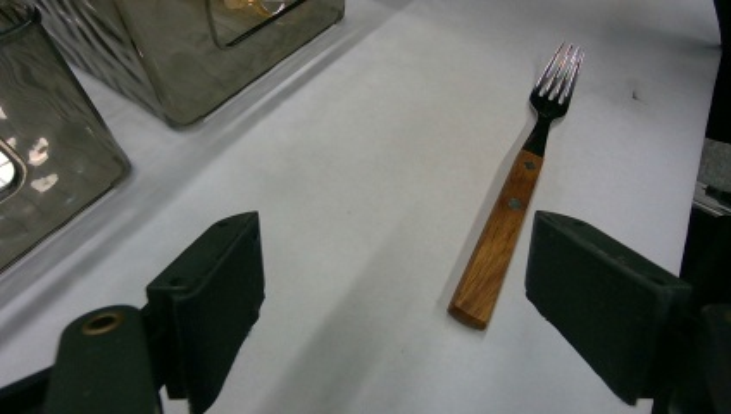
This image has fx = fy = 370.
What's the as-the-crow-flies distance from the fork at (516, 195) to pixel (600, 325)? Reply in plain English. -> Looks like 11.1 cm.
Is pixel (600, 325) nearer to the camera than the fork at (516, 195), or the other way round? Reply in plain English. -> Pixel (600, 325) is in front.
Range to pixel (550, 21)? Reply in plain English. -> It's about 29.4 cm away.
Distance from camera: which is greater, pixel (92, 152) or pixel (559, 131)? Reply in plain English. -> Pixel (559, 131) sits farther back.
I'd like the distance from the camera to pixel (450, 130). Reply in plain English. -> About 21.4 cm from the camera.
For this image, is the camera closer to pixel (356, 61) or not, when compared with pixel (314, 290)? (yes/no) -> No
